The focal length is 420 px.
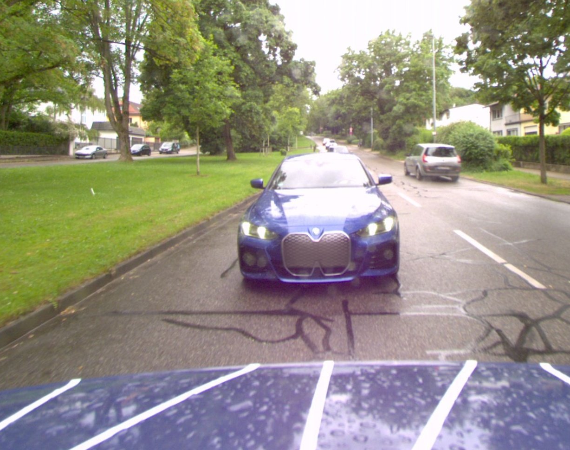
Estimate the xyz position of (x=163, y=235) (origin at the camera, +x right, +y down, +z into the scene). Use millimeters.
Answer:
(-2054, 138, 7808)

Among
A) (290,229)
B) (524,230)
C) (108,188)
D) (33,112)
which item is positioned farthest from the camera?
(33,112)

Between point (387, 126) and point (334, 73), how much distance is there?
8842 mm

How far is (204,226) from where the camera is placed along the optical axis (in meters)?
8.99

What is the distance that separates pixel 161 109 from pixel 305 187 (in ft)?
78.1

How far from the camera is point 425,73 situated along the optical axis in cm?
3792

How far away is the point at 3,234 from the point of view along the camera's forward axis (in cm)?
753

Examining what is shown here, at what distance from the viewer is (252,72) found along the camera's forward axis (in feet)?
85.7

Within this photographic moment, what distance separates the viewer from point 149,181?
16.9m

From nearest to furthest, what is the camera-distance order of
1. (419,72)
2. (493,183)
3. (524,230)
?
(524,230)
(493,183)
(419,72)

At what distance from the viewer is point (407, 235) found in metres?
7.60

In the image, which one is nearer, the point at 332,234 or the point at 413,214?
the point at 332,234

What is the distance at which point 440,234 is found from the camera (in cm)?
755

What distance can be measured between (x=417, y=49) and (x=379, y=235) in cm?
4437

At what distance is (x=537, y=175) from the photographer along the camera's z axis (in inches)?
722

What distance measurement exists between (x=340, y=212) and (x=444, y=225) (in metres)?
4.35

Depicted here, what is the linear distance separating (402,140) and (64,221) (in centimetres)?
3892

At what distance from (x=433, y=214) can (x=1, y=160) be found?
34078mm

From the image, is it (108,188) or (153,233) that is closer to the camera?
(153,233)

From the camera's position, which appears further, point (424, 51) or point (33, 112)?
point (33, 112)

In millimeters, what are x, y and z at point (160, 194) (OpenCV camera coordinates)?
(-3662, -994, 13263)

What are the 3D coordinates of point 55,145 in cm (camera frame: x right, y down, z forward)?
(-2301, -834, 4506)

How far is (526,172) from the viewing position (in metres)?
20.8
